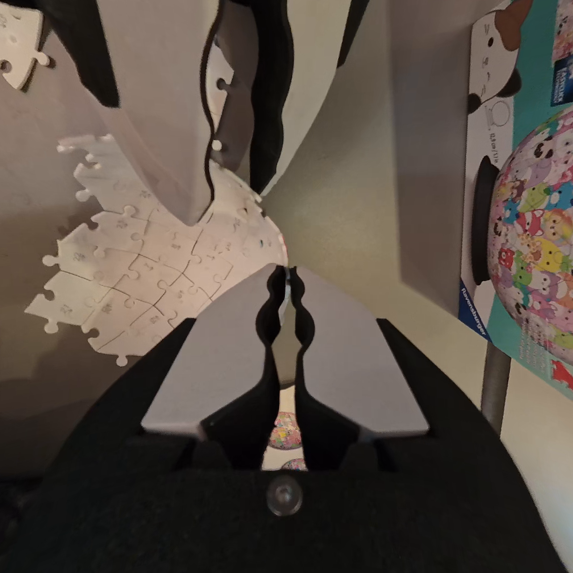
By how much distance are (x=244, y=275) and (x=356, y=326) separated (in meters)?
0.095

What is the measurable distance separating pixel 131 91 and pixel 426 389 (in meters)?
0.098

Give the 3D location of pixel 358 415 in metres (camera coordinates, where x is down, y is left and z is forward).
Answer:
(0.029, -0.016, 0.065)

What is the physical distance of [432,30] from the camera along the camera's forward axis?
16.7 cm

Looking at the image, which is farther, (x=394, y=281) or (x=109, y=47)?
(x=394, y=281)

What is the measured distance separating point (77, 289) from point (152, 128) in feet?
0.413

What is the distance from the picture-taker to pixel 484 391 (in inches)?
10.45

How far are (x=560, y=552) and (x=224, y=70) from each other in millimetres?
655

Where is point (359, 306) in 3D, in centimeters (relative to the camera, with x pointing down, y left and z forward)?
(0.7, -2.5, 10.0)

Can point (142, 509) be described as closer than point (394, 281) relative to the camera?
Yes

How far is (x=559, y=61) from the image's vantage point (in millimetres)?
125

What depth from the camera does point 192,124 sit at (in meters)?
0.081

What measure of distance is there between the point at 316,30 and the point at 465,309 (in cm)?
20.9

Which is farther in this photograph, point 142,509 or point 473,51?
point 473,51

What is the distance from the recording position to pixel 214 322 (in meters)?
0.092

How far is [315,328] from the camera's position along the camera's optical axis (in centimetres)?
9.0

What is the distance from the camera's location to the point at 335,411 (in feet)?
0.216

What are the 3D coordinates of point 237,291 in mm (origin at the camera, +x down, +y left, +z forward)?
(2, 18, 107)

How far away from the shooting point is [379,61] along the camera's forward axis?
16.9 cm

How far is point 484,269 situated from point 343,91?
143 millimetres

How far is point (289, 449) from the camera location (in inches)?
10.42
